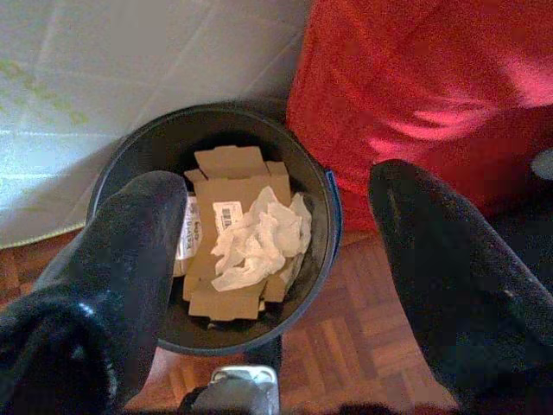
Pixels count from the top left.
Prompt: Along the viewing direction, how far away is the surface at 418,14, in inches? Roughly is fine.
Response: Roughly 7 inches.

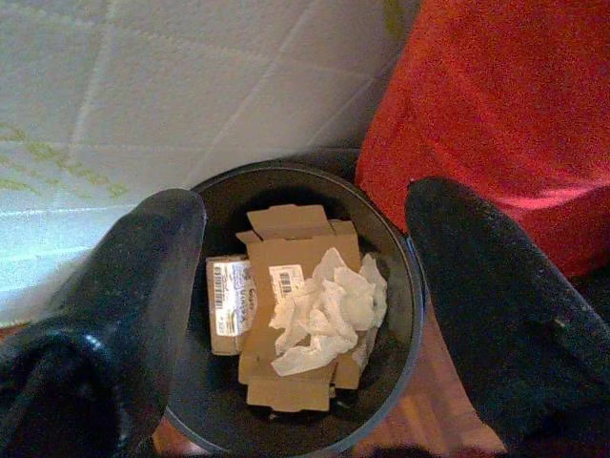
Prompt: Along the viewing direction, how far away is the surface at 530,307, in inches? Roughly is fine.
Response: Roughly 2 inches.

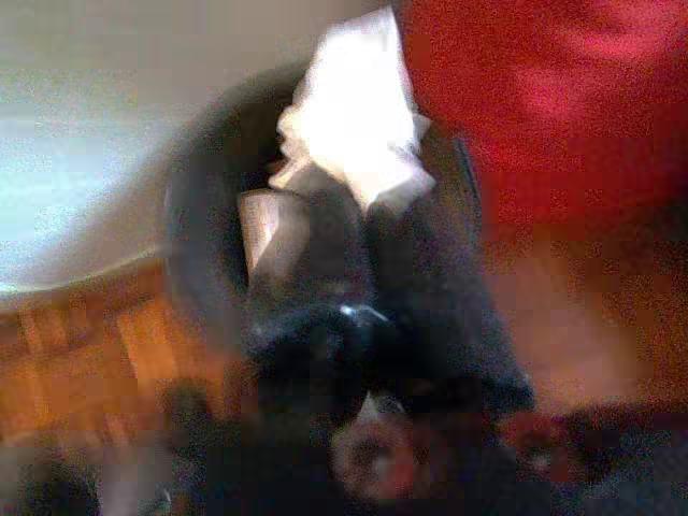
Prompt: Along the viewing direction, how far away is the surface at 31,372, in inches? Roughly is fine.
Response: Roughly 29 inches.

